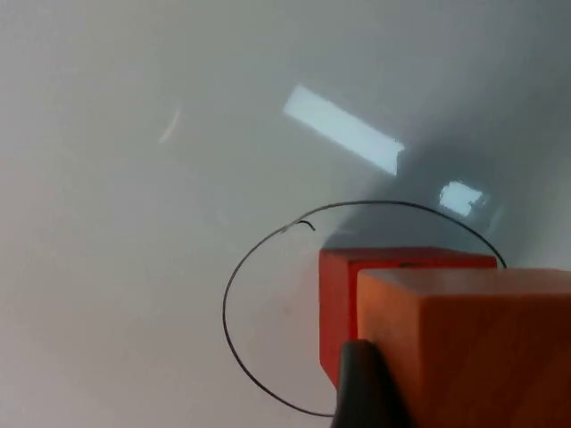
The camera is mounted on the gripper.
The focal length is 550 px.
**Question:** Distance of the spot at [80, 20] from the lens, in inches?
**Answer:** 8.6

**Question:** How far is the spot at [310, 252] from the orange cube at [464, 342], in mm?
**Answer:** 141

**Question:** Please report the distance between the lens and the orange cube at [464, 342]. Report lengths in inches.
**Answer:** 3.4

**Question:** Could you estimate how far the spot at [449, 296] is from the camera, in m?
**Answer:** 0.087

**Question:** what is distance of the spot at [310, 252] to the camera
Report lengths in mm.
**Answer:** 226

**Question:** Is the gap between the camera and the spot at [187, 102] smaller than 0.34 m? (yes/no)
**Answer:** yes

